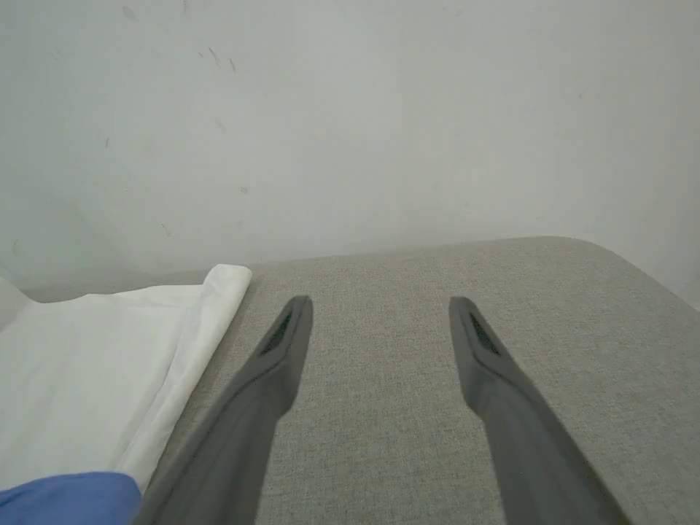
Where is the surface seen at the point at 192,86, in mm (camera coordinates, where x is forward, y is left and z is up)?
(443, 188, 211)

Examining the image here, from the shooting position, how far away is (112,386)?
9.86 inches

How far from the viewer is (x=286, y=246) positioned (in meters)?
0.561

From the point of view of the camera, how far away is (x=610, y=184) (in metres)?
0.513

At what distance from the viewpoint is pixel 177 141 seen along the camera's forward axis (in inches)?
18.79

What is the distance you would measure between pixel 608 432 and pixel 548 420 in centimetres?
17.5

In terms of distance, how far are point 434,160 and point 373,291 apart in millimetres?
253

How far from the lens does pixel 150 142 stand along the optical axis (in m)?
0.478

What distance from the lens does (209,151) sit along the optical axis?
485 mm

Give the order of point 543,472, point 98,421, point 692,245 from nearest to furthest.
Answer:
point 543,472, point 98,421, point 692,245

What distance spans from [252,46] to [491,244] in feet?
1.177

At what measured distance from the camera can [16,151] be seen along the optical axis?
481 millimetres

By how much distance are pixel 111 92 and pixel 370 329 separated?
0.428m

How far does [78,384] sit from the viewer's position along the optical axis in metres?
0.257

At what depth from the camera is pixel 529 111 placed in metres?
0.458

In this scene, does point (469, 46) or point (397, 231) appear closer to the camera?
point (469, 46)

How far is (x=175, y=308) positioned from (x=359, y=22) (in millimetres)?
362

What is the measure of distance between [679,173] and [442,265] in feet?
1.503

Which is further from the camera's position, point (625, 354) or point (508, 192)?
point (508, 192)

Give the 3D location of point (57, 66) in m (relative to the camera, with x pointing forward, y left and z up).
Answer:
(0.429, 0.338, 0.227)

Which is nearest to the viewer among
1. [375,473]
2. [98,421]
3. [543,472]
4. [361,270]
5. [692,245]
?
[543,472]

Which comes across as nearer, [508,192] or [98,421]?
[98,421]

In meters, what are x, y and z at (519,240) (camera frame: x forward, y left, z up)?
(0.416, -0.202, 0.026)
